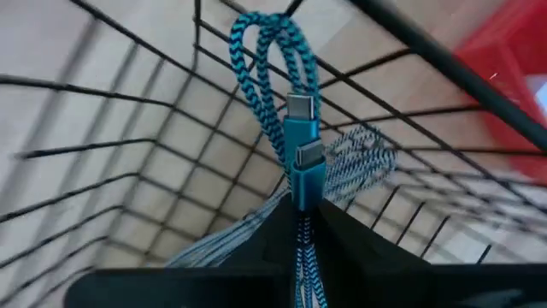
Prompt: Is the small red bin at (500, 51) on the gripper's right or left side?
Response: Right.

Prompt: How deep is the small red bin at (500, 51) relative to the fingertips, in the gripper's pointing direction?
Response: Around 2.6 inches.

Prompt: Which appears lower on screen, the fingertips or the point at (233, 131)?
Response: The fingertips.

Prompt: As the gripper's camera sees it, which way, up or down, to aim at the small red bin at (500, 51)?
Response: Up.

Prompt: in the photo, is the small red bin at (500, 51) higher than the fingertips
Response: Yes.

